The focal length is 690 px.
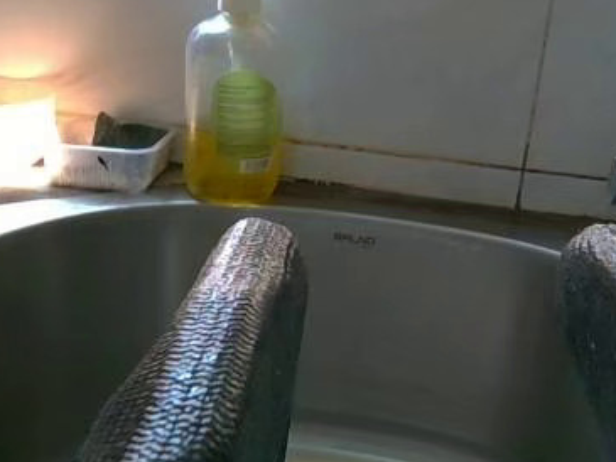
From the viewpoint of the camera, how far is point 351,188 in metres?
0.534

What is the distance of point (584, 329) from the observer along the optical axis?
0.093 m

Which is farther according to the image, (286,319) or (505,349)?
(505,349)

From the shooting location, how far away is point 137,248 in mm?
473

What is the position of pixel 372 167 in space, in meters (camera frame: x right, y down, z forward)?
(0.050, -0.049, 0.526)

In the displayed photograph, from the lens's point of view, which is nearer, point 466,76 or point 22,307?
point 22,307

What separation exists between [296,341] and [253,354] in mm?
24

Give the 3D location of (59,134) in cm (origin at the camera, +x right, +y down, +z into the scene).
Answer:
(-18.5, -7.4, 52.9)

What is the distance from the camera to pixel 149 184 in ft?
1.639

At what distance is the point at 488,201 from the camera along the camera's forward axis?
1.696 ft

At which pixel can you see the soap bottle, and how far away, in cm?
(232, 107), 46.2 cm

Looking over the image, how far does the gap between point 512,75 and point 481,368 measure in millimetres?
212

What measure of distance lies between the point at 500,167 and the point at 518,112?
4.4cm

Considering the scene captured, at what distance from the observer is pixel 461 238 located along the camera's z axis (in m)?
0.468

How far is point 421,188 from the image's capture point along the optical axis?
524 mm

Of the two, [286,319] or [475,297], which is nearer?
[286,319]

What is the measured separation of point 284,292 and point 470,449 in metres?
0.452

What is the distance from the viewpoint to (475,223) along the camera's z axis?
0.484 meters
